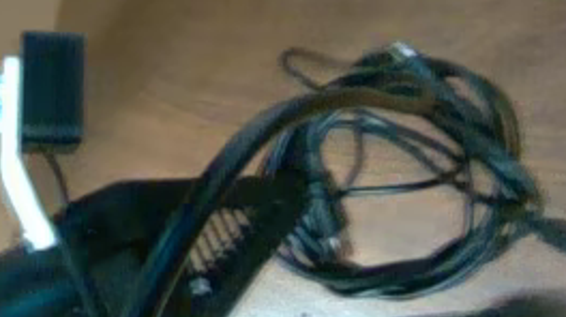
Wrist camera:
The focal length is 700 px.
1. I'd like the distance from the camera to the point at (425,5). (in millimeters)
470
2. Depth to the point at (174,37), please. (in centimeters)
69.1
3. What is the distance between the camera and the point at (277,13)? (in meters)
0.578
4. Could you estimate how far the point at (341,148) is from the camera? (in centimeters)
50.8
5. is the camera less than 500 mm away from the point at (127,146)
no
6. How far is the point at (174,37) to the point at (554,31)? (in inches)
15.0
